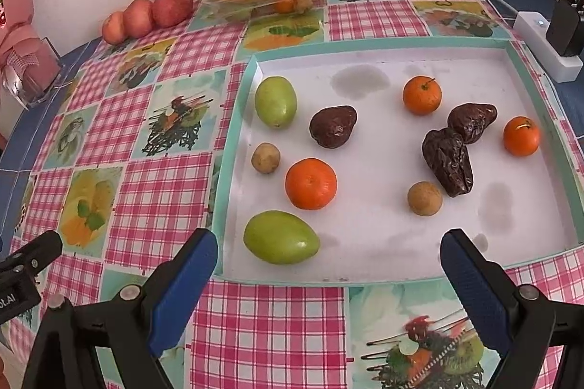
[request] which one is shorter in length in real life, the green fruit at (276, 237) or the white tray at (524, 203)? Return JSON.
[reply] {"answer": "green fruit"}
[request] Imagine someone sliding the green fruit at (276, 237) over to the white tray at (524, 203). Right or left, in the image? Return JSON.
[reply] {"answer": "right"}
